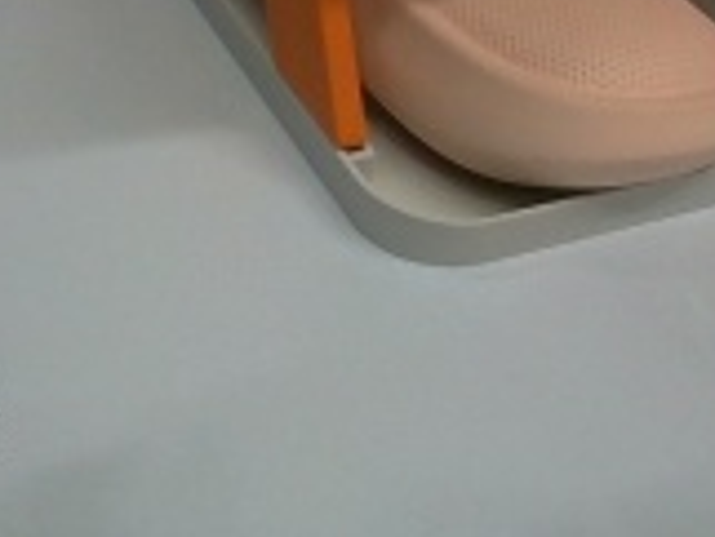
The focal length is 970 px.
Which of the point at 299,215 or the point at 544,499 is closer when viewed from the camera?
the point at 544,499

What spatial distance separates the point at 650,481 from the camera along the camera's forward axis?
17.0 cm

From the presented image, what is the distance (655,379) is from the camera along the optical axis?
7.40 inches

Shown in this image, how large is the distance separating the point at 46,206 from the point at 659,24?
143mm

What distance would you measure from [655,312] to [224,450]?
0.313 ft

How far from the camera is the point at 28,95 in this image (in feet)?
0.77

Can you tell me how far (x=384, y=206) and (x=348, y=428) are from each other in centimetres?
5.2

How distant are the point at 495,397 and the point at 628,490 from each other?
2.8 centimetres

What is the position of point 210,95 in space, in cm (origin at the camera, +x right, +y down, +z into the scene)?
(-3.7, -4.4, 24.3)

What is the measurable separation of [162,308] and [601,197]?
0.10m

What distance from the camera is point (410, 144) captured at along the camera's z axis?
0.23 metres

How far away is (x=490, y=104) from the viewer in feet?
0.67

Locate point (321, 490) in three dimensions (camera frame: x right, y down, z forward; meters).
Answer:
(-0.006, 0.036, 0.161)

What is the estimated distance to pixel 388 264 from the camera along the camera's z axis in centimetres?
20.4

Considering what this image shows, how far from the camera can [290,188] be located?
0.22m

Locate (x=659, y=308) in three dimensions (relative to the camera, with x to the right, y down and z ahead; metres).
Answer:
(0.064, 0.008, 0.204)

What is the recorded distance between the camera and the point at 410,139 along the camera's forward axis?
0.767 ft

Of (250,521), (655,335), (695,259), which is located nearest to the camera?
(250,521)

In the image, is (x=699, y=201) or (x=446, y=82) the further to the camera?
(x=699, y=201)

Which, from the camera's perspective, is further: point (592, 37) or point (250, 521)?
point (592, 37)

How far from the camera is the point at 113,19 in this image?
26.7 cm

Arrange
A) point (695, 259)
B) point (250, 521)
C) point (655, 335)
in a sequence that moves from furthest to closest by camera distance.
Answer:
point (695, 259) → point (655, 335) → point (250, 521)

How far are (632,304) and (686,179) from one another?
0.04 metres
